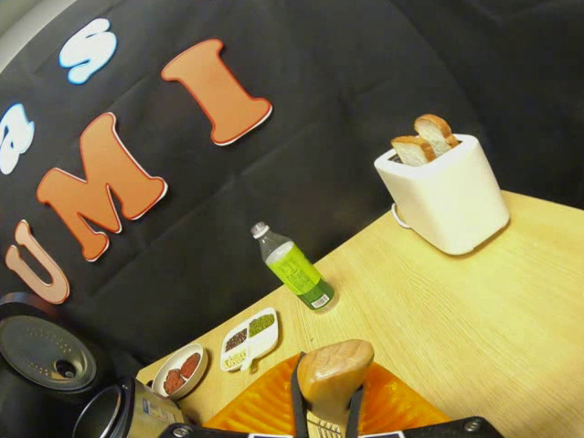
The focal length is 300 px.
**Looking at this photo, what's the depth of the spot at column 302, row 227?**
74.5 cm.

**The spot at column 348, row 378 to the spot at column 307, row 86, how far?**
72.0 cm.

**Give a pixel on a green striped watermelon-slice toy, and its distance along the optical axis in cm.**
I can't see the green striped watermelon-slice toy here.

**Please tell me the depth of the green bottle as seen from the camera.**
49.2 cm.

**How far does the spot at column 163, row 389 sit from the small bowl @ column 180, row 369?**
8.0 cm.

**Point to a white toaster, then give the depth in cm.**
column 442, row 186, 34.2 cm

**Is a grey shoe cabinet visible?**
Nope.

